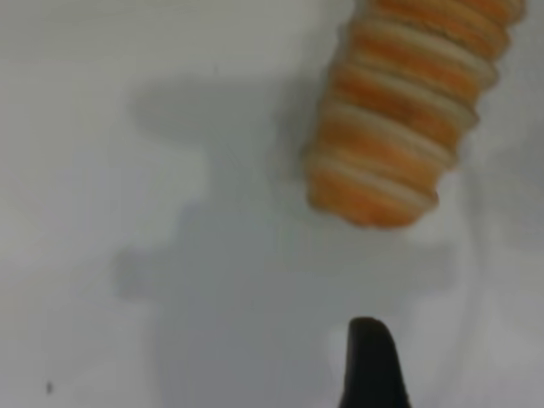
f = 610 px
> Find the depth of the bread at 414,107. Use a full sentence.
Along the camera's viewing axis, the bread at 414,107 is 24.7 cm out.
> Tell me the distance from the viewpoint to pixel 178,58. Use a full sentence.
From the lens, pixel 178,58 is about 28.6 cm away.
> I'd like the distance from the camera to pixel 14,393. Use a full sentence.
Pixel 14,393 sits 29.3 cm from the camera.
